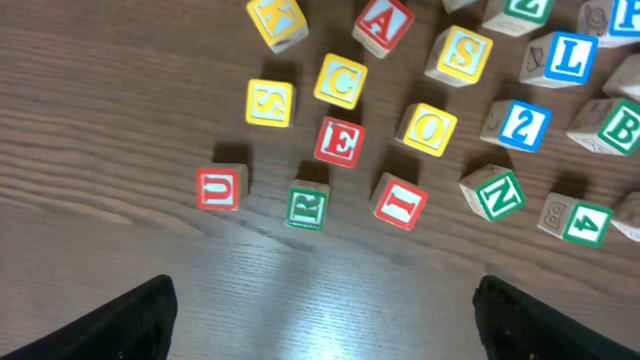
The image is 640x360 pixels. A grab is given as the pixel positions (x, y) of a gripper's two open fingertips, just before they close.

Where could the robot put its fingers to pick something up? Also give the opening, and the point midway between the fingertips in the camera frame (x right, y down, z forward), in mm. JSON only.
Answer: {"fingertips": [[492, 153], [521, 97]], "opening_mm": 45, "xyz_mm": [139, -41, 244]}

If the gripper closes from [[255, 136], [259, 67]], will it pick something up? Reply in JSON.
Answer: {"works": true}

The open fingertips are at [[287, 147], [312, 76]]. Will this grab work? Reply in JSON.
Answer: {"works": false, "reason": "blocked"}

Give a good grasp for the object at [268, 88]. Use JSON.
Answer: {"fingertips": [[240, 101], [309, 107]]}

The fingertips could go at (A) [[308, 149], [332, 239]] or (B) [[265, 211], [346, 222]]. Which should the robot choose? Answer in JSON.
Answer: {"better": "B", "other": "blocked"}

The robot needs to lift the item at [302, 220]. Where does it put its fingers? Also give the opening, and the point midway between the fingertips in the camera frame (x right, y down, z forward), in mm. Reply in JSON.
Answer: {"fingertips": [[276, 195], [339, 206]], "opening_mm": 50, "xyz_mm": [-11, 16, 257]}

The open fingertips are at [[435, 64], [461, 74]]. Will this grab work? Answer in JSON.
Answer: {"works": false, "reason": "too_narrow"}

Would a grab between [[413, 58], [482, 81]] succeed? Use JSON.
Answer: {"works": true}

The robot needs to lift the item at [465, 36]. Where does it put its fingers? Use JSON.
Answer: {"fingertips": [[417, 47], [484, 74]]}

